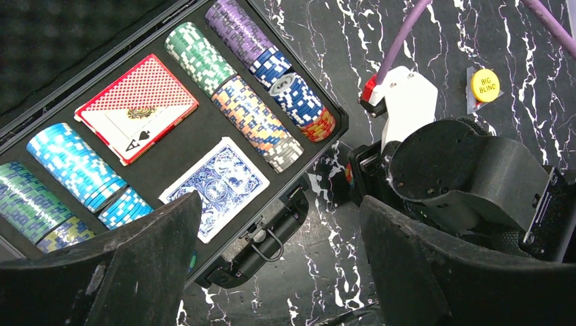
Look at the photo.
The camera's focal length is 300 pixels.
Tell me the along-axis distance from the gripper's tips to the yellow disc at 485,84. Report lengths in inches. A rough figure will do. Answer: ~12 in
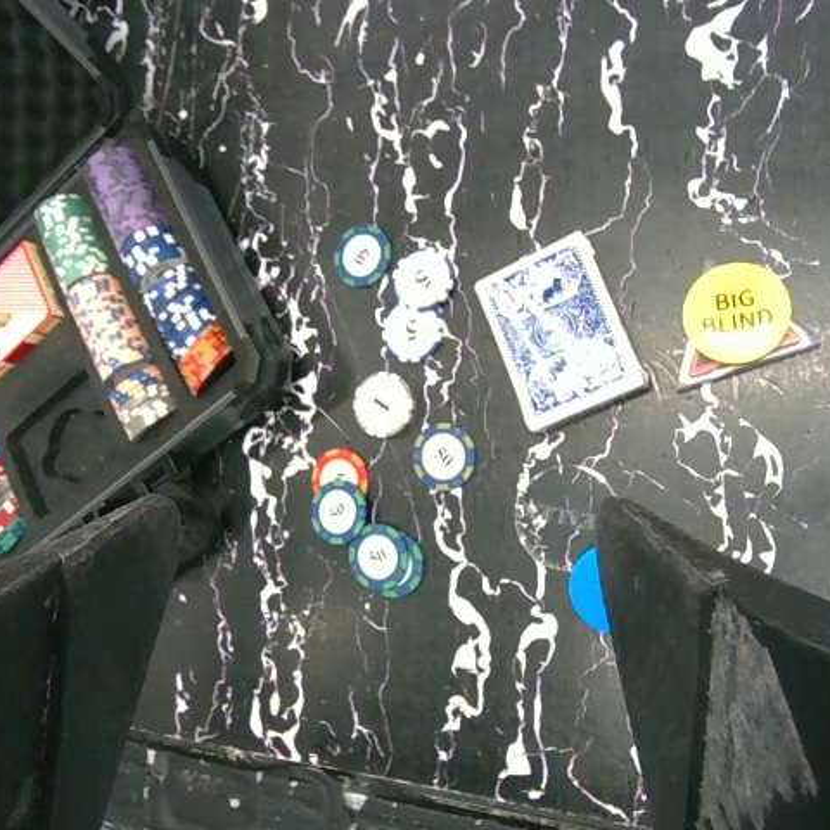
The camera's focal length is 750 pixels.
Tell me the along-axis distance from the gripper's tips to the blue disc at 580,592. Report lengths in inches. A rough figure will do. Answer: ~4 in
